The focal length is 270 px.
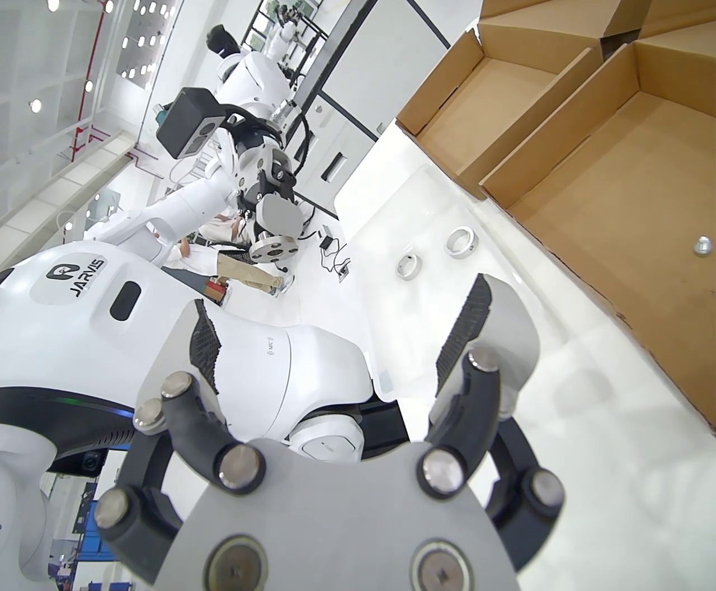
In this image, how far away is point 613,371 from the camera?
227 millimetres

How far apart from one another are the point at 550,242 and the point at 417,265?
7.84 inches

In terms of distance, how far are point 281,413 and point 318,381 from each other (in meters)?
0.079

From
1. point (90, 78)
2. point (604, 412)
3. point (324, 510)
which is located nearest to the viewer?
point (324, 510)

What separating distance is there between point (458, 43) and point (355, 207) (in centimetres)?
41.3

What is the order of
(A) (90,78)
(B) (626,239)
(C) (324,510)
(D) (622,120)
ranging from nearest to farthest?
1. (C) (324,510)
2. (B) (626,239)
3. (D) (622,120)
4. (A) (90,78)

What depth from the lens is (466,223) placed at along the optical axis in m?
0.420

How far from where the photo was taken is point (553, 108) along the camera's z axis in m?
0.312

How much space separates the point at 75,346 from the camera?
285mm

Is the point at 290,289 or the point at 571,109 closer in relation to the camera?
the point at 571,109

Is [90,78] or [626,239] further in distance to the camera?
[90,78]

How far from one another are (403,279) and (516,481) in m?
0.433

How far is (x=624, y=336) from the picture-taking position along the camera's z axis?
228mm

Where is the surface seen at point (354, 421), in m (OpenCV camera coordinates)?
(0.018, 0.272, 0.537)

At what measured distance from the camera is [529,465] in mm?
69

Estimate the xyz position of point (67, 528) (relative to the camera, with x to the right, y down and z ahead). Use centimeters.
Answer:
(-225.9, 196.7, 190.6)

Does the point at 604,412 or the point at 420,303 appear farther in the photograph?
the point at 420,303

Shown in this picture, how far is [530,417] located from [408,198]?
1.122 ft

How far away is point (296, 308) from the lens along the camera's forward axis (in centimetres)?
247.8

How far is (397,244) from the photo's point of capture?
51.1 centimetres

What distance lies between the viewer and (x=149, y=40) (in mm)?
4901

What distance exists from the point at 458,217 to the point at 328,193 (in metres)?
0.782

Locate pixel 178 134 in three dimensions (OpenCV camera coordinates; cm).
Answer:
(-15.8, -14.6, 24.7)
